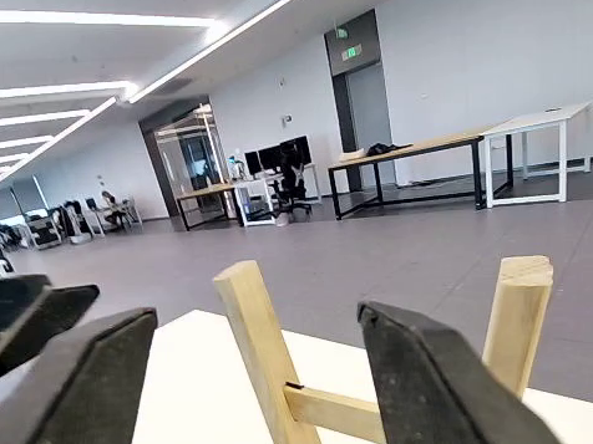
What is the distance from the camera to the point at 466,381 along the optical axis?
60 millimetres

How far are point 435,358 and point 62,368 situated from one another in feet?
0.21

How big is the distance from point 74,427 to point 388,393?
0.06m

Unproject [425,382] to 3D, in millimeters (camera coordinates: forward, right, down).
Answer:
(65, 23, 28)

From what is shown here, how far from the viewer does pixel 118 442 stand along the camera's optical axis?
0.226ft

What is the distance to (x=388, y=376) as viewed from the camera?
82mm

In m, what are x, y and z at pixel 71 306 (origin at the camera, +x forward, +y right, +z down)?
(0.139, -0.088, 0.033)

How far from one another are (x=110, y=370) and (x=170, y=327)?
0.77 metres

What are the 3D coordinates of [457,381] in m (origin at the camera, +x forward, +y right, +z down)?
(0.060, 0.026, 0.026)

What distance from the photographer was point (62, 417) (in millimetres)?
54

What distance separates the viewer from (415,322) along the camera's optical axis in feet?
0.26

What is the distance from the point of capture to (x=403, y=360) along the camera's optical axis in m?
0.07

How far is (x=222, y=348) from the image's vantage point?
628mm

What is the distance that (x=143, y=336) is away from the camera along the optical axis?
86 millimetres

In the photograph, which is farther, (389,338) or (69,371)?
(389,338)

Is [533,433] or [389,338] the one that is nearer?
[533,433]

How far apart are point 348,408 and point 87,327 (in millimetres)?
166

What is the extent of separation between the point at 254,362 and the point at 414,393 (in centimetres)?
16.2

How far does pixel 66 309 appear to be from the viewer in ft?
0.45

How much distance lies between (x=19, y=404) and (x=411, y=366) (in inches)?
2.68
